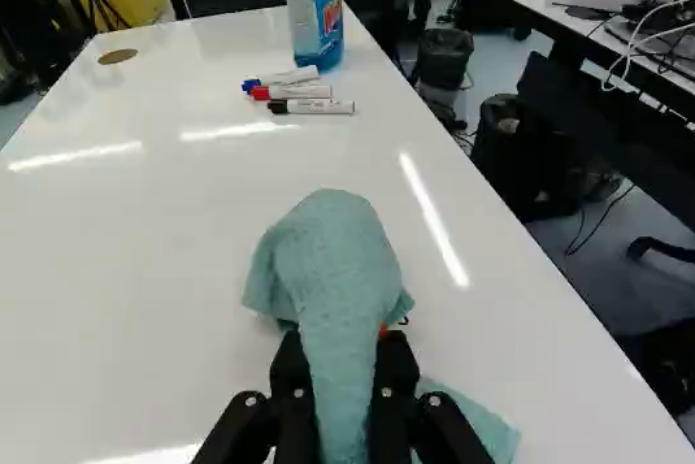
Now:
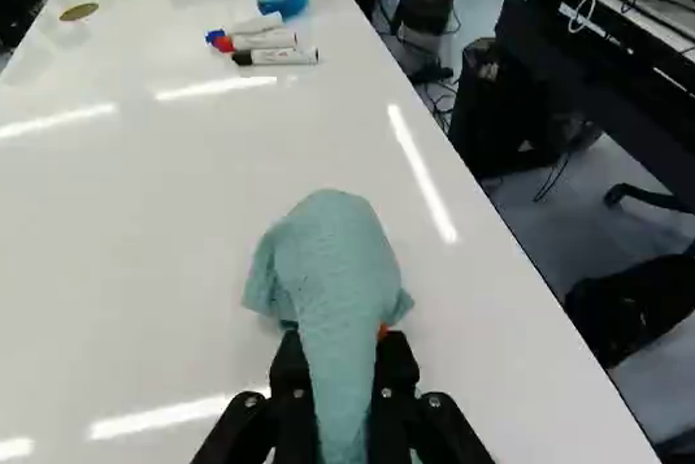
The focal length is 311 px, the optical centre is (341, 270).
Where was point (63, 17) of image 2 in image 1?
[101, 60]
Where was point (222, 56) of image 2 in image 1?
[257, 104]
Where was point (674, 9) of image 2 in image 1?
out of view
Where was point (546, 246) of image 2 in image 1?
hidden
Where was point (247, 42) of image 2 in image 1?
[283, 91]
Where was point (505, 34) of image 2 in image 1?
[529, 91]
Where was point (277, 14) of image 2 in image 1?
[313, 67]
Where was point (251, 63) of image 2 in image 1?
[286, 111]
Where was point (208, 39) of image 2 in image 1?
[244, 87]
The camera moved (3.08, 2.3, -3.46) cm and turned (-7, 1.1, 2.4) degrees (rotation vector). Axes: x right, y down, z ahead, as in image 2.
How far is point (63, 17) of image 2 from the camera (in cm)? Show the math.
Match in image 1: (101, 60)
Lens distortion: too large to triangulate
Depth ≈ 56.4 cm
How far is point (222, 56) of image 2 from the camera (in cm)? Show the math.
Match in image 1: (257, 104)
Lens distortion: small
Without the rotation = (257, 104) rotated by (7, -1.1, -2.4) degrees = (235, 55)
Shift in x = 235 - 222 = 13 px
Pixels from centre = 235 - 341 = -106 px
Depth = (focal length * move right - pixels from centre * move ahead) / shift = (311 * 3.08 - (-106) * (-3.46)) / 13 = (957.88 - 366.76) / 13 = 591.12 / 13 = 45.5 cm
